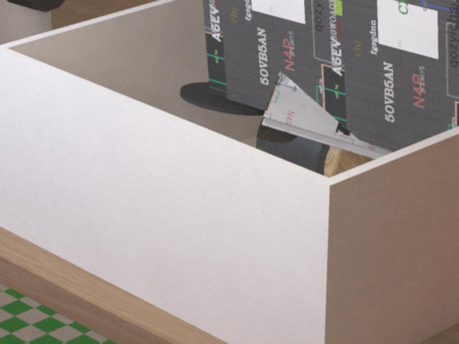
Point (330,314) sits 1.3 m from the camera.
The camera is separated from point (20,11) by 1.7 m.
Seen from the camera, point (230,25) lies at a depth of 1.6 m.
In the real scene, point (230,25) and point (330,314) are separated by 0.4 m, point to point.
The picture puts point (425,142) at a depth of 1.4 m.
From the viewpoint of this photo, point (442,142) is 1.4 m away.
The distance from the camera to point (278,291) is 1.4 m.
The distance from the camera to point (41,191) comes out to 1.5 m.
